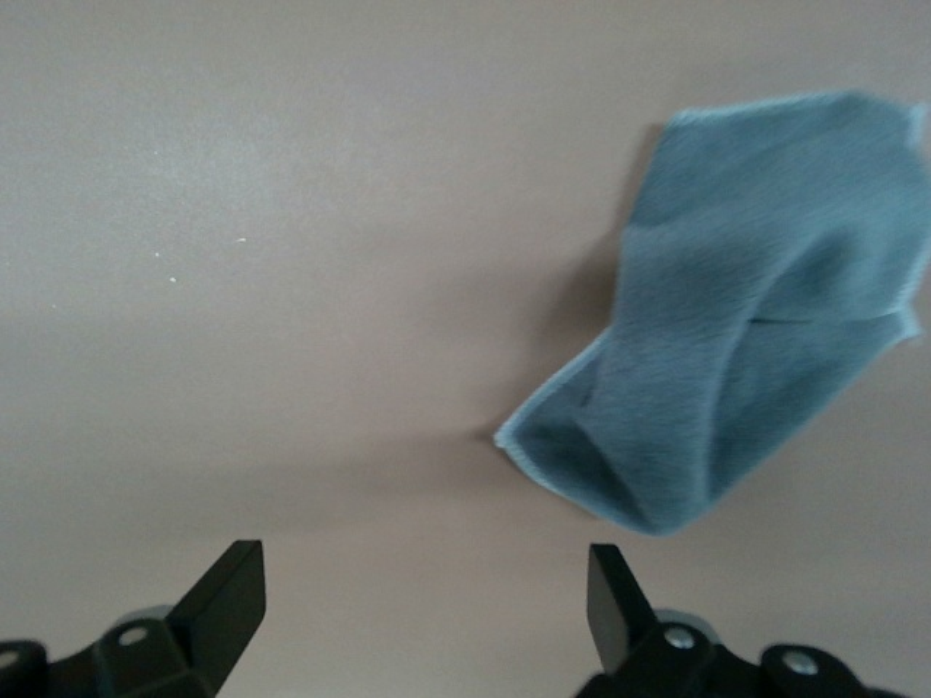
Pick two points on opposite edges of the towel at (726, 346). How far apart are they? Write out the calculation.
True span: about 21.6 cm
Endpoints: (627, 527), (865, 95)
Apparent span = sqrt((865 - 627)^2 + (527 - 95)^2) = 493 px
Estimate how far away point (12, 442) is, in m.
0.281
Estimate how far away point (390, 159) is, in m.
0.250
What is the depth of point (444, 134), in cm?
24.8
